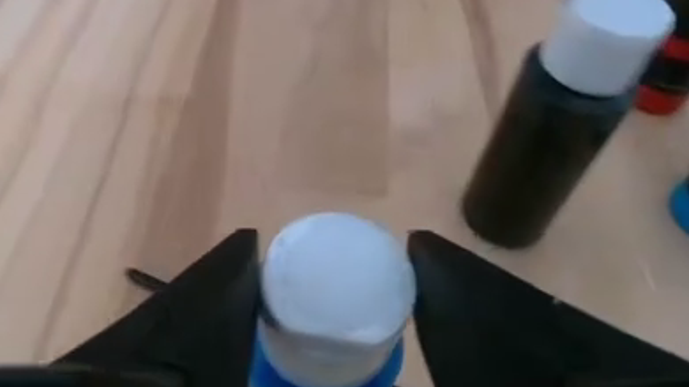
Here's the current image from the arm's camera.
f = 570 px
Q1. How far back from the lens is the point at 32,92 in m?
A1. about 0.247 m

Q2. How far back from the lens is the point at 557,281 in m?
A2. about 0.221 m

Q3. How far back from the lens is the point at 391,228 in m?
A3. about 0.226 m

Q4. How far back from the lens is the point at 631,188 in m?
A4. about 0.253 m

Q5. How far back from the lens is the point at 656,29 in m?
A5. about 0.156 m

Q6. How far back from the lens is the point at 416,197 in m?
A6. about 0.237 m

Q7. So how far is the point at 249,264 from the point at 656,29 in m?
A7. about 0.128 m

